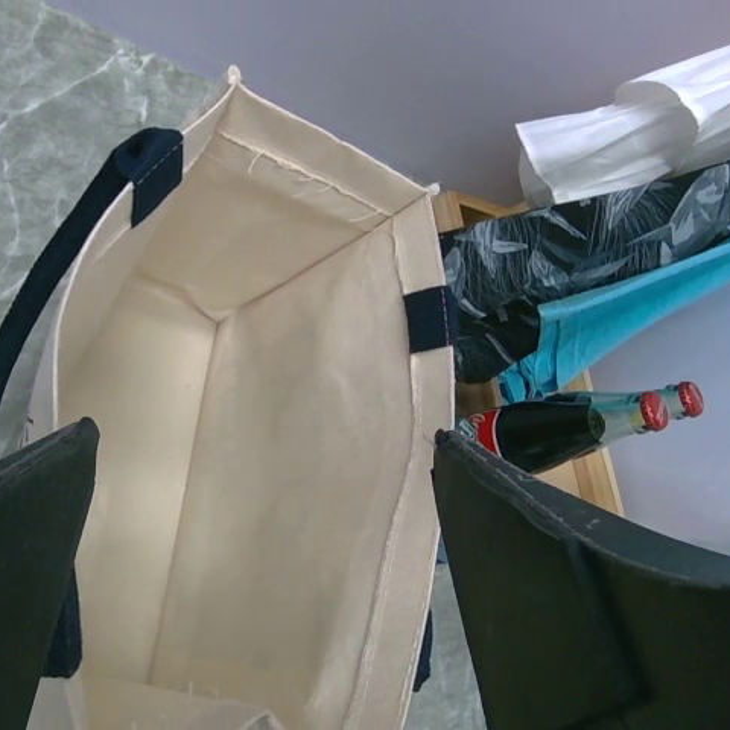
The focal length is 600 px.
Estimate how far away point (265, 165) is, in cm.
33.2
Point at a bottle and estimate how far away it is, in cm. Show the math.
Position in the image: (537, 434)
Edges: (560, 402), (567, 460)
Apparent size = √((567 - 560)² + (460 - 402)²) = 58 px
Actual size ≈ 4.4 cm
Depth = focal length × actual size / apparent size = 600 × 4.4 / 58 = 45.5 cm
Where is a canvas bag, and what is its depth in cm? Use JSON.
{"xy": [253, 333], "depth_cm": 48.6}
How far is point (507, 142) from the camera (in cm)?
75.0
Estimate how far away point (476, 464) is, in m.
0.117
